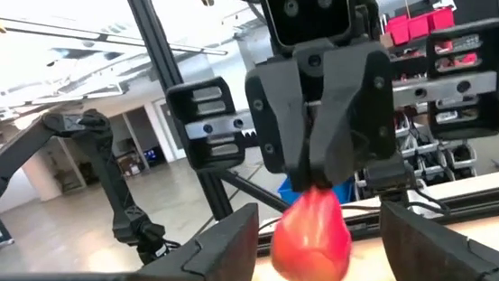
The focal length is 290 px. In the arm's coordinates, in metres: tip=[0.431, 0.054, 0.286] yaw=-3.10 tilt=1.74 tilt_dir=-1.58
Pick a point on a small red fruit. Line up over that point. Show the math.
Small red fruit: at (310, 244)
Spot straight below the gripper: (318, 213)
Error right in the picture ≈ -0.004 m
Error up in the picture ≈ -0.029 m
Picture right, in the arm's axes = (cos(yaw), sin(yaw)) = (cos(-3.10), sin(-3.10)) = (-0.999, -0.042)
Picture up, in the arm's axes = (-sin(yaw), cos(yaw)) = (0.042, -0.999)
Move = error right * picture right + error up * picture up = -0.004 * (-0.999, -0.042) + (-0.029) * (0.042, -0.999) = (0.003, 0.029) m
Target = tip + move = (0.431, 0.054) + (0.003, 0.029) = (0.434, 0.083) m
Distance to move = sqrt(0.003^2 + 0.029^2) = 0.029 m
Lined up to begin with (within 0.02 m)? 0.029 >= 0.02, so no
